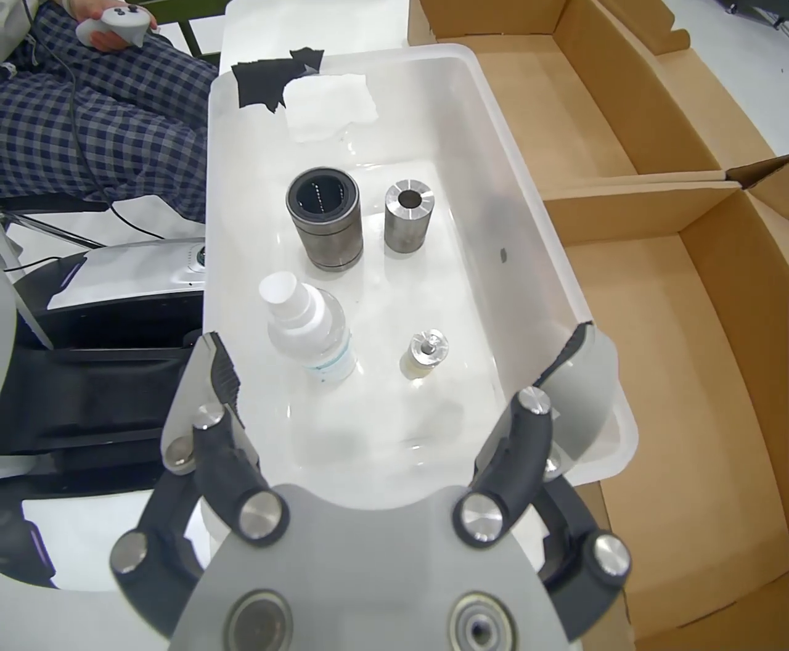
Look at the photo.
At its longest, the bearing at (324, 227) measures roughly 78mm.
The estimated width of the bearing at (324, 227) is 47mm.
